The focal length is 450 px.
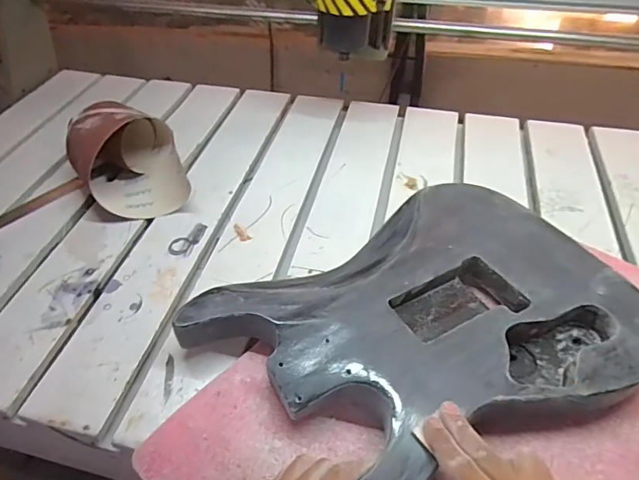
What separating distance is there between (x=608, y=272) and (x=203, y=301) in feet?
1.41

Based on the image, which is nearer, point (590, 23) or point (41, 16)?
point (41, 16)

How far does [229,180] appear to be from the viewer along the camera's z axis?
0.69m

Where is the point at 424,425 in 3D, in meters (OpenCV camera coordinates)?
(0.085, 0.152, 0.367)

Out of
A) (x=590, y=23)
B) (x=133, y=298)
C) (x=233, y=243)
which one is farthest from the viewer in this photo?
(x=590, y=23)

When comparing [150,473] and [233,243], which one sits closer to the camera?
[150,473]

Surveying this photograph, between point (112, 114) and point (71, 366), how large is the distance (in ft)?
1.18

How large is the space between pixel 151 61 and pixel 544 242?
39.91 inches

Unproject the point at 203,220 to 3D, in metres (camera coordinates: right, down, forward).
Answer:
(-0.163, -0.026, 0.626)

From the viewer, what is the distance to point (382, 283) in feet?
1.56

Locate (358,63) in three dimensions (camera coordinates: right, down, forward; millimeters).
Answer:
(80, -370, 989)

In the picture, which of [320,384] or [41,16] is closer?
[320,384]

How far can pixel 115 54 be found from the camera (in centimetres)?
110.5

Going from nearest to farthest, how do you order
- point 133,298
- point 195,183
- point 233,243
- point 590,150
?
point 133,298, point 233,243, point 195,183, point 590,150

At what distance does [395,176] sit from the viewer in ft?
2.32

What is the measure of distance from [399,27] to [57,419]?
2.751 feet

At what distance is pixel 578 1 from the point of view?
0.72 metres

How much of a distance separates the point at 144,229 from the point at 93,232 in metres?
0.07

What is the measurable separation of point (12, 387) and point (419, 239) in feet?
1.51

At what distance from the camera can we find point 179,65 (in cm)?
114.7

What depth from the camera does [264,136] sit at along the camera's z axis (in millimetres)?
784

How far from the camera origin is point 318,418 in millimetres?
417

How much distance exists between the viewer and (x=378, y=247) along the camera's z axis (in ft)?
1.74
